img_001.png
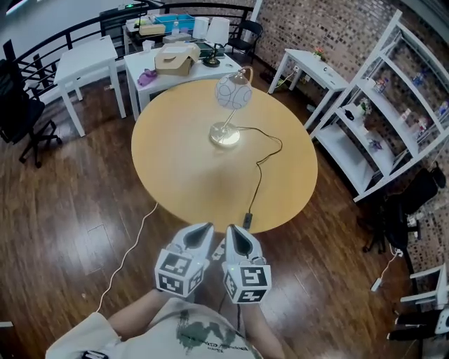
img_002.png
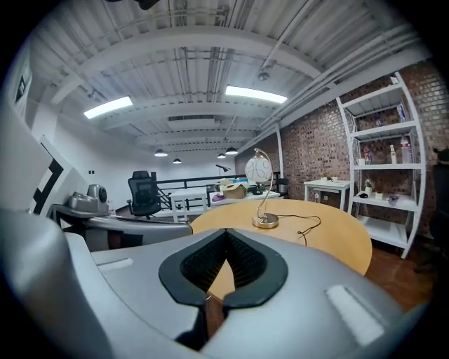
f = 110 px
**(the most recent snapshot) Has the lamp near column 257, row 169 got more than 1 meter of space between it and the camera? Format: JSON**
{"estimate": false}

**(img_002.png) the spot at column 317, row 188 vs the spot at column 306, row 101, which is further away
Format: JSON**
{"estimate": "spot at column 306, row 101"}

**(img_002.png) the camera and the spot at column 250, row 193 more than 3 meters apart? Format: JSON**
{"estimate": false}

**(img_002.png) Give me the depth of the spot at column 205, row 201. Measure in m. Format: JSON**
{"estimate_m": 1.63}

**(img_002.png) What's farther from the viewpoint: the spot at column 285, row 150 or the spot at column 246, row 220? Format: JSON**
{"estimate": "spot at column 285, row 150"}

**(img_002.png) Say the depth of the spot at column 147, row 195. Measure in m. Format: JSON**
{"estimate_m": 1.77}

